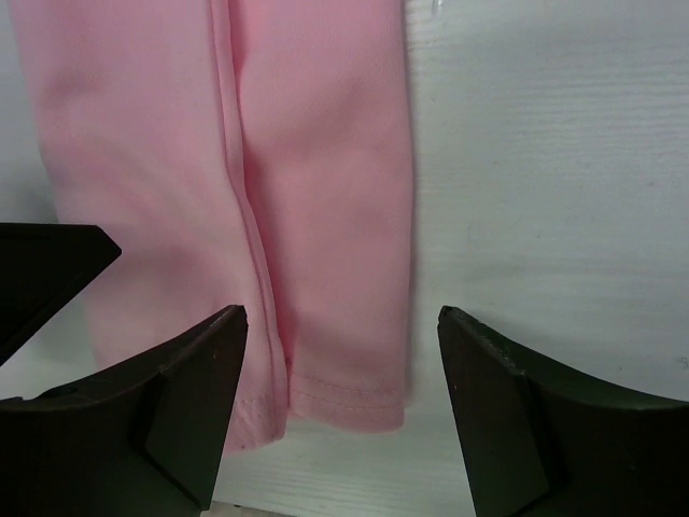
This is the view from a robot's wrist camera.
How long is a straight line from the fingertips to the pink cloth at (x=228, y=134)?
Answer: 0.080m
